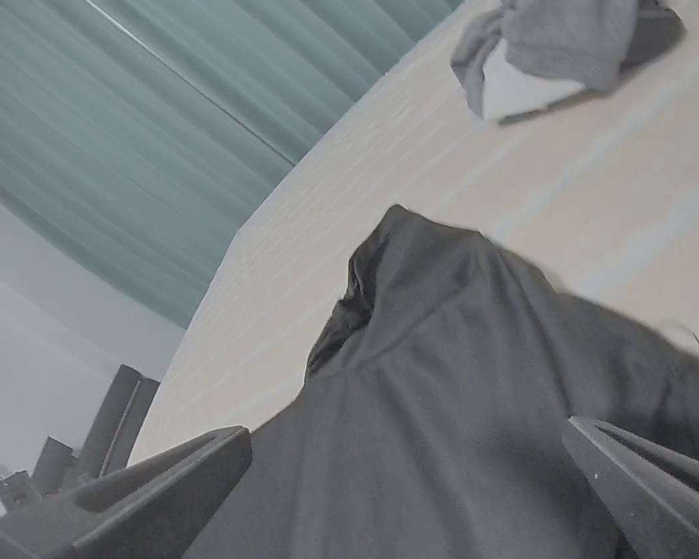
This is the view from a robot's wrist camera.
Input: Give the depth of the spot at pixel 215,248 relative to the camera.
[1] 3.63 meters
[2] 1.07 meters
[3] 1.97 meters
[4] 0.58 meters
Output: 3
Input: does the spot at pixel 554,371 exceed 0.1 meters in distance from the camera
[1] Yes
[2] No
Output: 1
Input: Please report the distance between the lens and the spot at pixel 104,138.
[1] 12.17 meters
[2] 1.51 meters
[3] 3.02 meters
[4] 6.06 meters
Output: 2
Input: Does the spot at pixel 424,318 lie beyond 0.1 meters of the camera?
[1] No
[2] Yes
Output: 2
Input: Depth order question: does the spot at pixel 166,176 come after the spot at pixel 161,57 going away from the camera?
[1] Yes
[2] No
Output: 1
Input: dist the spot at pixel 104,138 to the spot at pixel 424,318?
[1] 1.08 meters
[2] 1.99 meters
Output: 2
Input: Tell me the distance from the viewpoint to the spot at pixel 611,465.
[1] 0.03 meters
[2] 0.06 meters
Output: 2
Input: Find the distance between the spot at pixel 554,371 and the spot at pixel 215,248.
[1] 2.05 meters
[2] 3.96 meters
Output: 1
